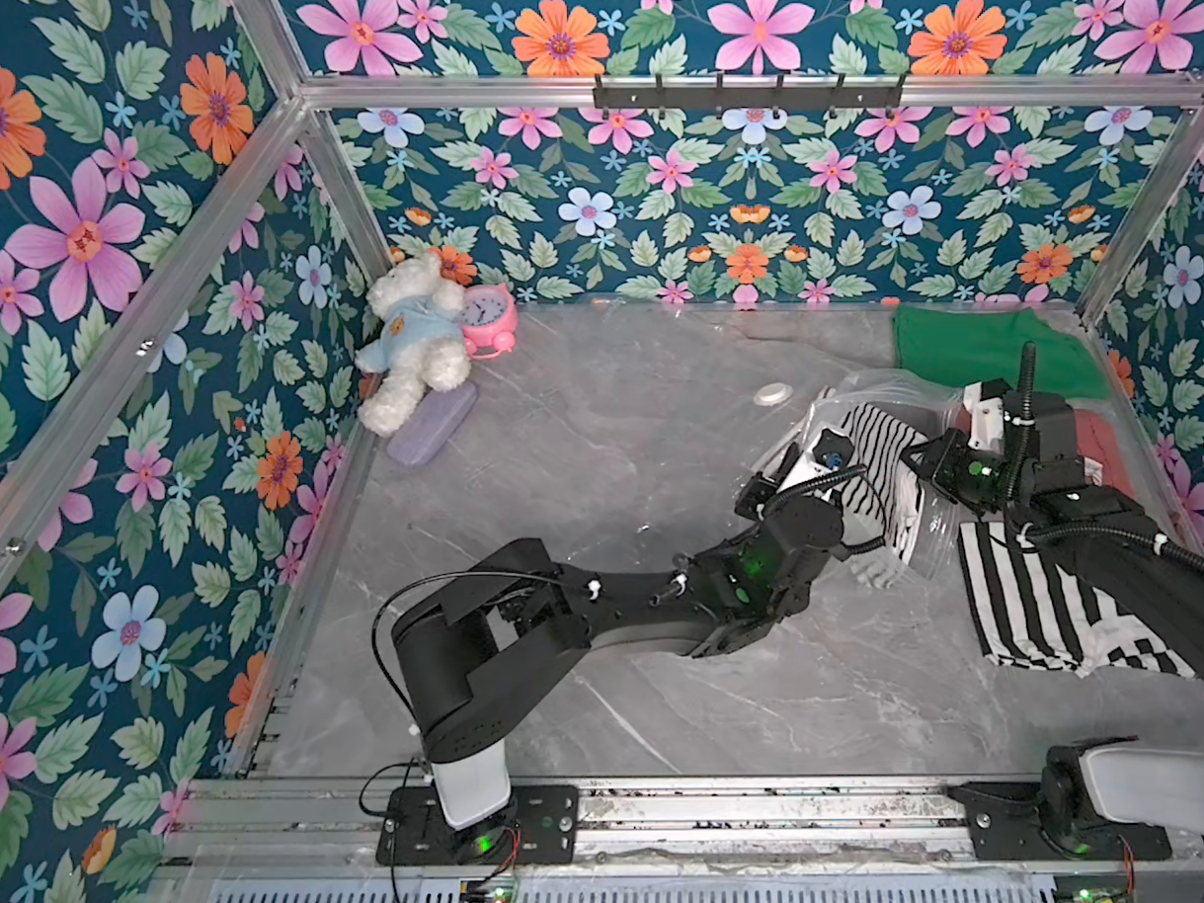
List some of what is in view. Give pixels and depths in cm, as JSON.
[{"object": "lilac pouch", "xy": [437, 415], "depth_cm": 104.5}, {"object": "white teddy bear", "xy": [419, 342], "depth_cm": 107.8}, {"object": "pink alarm clock", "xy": [490, 314], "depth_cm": 118.8}, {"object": "aluminium front rail", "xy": [314, 821], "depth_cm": 76.8}]
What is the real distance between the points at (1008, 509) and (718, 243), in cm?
65.3
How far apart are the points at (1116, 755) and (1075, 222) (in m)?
0.806
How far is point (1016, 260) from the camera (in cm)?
119.6
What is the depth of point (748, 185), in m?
1.087
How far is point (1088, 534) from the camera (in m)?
0.596
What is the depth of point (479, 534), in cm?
96.7
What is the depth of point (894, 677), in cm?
85.0
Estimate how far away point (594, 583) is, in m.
0.514
